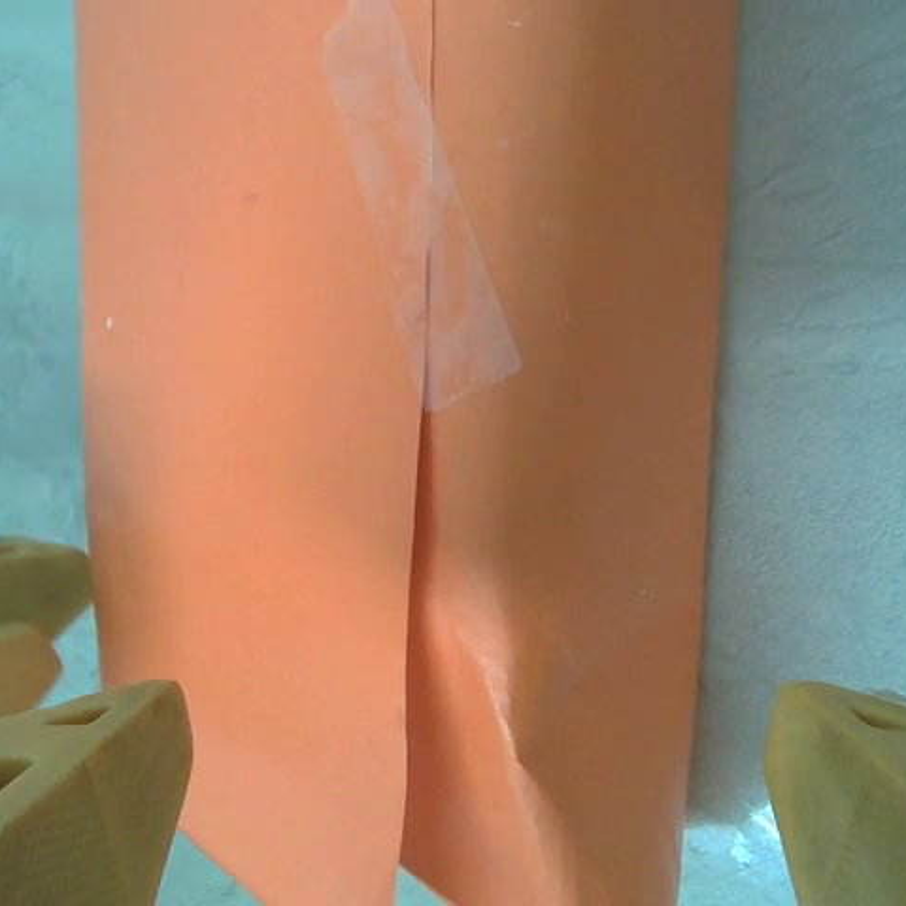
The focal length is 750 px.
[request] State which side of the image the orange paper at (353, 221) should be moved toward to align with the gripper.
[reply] right
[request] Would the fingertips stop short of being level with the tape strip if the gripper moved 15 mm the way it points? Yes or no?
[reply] yes
